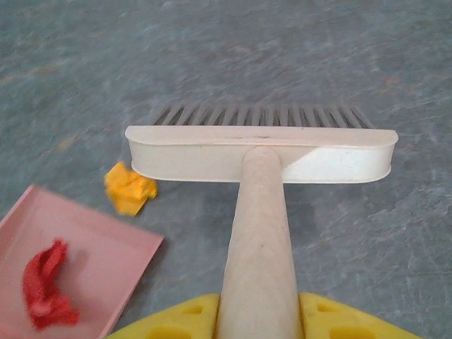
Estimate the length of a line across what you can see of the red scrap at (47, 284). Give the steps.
Real size ≈ 6.3 cm
Edges: (42, 252), (55, 324)
Size in the image = √((55 - 42)² + (324 - 252)²) = 73 px
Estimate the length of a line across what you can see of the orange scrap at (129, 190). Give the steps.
Real size ≈ 4.6 cm
Edges: (109, 170), (144, 204)
Size in the image = √((144 - 109)² + (204 - 170)²) = 49 px
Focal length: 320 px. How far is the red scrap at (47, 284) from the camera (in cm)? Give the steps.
Distance = focal length · real size / size in the image = 320 · 6.3 / 73 = 27.6 cm
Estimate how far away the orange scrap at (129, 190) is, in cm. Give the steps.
Distance = focal length · real size / size in the image = 320 · 4.6 / 49 = 30.0 cm
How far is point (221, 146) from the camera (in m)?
0.17
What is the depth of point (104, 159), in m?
0.32
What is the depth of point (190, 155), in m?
0.17
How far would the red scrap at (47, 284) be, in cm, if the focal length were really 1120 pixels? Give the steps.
Distance = focal length · real size / size in the image = 1120 · 6.3 / 73 = 96.7 cm
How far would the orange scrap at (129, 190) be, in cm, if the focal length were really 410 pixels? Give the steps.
Distance = focal length · real size / size in the image = 410 · 4.6 / 49 = 38.5 cm
